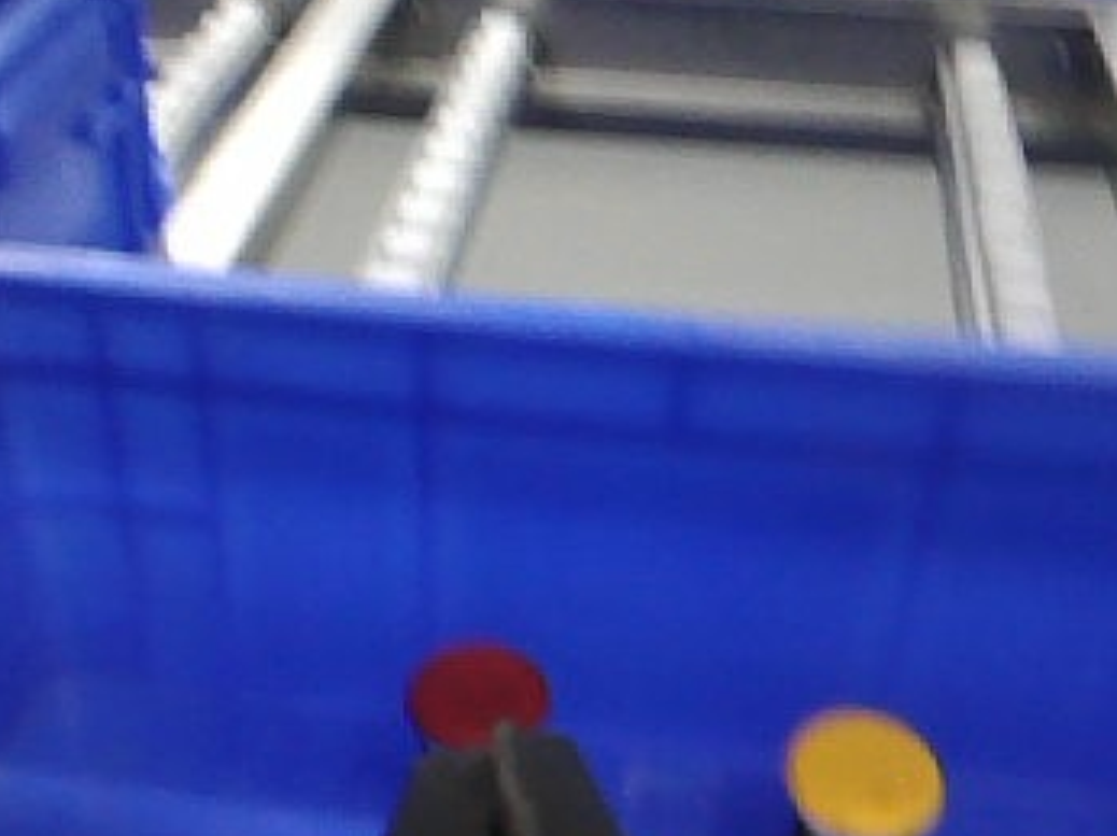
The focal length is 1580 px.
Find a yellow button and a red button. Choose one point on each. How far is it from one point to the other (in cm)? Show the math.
Yellow button: at (863, 782), depth ≈ 38.2 cm
Red button: at (479, 695), depth ≈ 40.5 cm
Offset in the image plane ≈ 9.4 cm
Depth offset = 40.5 - 38.2 = 2.3 cm
Total distance = √(offset in the image plane² + depth offset²) = √(9.4² + 2.3²) = 9.7 cm
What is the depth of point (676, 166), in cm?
91.5
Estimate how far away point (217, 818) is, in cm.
46.1
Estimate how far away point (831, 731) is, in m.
0.393
